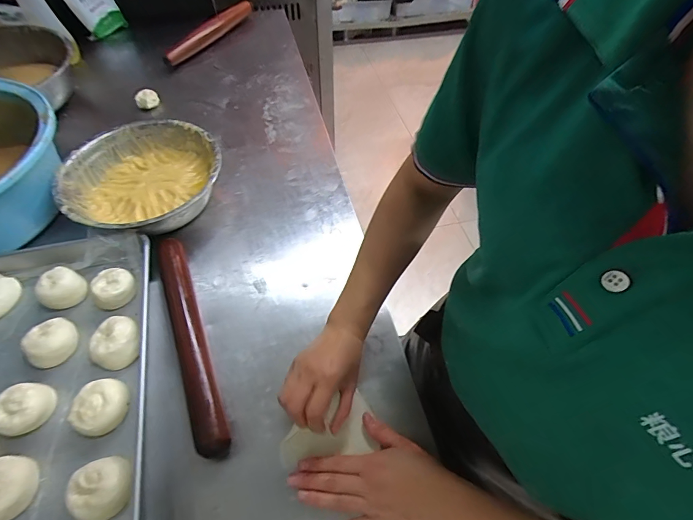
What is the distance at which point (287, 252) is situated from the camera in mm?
604

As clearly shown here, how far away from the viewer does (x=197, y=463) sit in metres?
0.418

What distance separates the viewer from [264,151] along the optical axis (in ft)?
2.482

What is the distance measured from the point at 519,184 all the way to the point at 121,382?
50.3 centimetres

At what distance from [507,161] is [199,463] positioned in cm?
44.5

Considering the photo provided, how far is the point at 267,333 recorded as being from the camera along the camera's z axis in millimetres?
526

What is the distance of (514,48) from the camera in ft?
0.691

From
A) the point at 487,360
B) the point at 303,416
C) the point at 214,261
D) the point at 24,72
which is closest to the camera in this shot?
the point at 487,360

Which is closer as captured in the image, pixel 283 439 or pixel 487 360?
pixel 487 360

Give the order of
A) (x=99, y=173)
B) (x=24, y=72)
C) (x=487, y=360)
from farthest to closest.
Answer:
(x=24, y=72)
(x=99, y=173)
(x=487, y=360)

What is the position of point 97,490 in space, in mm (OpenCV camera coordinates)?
(-261, 242, 380)

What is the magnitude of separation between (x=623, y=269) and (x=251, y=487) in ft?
1.402

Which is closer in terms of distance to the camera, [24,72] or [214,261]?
[214,261]

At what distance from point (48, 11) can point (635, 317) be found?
150.0 cm

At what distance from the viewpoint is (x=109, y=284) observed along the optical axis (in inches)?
20.68

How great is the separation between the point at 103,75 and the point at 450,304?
104.2 centimetres

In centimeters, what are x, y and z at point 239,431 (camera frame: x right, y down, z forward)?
(-13.1, 21.1, 44.5)

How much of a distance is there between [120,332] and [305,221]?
0.324 meters

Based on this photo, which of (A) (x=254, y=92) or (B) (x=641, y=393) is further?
(A) (x=254, y=92)

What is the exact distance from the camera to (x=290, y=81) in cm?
91.4

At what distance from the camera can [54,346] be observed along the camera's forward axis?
478 millimetres

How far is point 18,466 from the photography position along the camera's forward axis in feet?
1.324

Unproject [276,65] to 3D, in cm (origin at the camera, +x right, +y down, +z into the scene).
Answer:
(-18.5, -51.7, 96.2)
